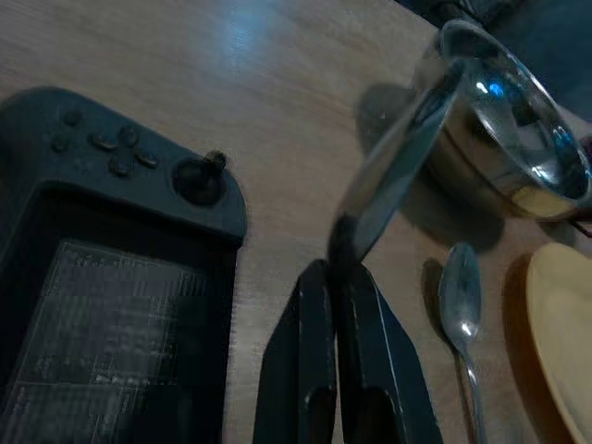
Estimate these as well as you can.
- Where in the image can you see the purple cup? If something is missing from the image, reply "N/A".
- N/A
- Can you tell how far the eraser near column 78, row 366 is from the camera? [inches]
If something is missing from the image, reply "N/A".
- N/A
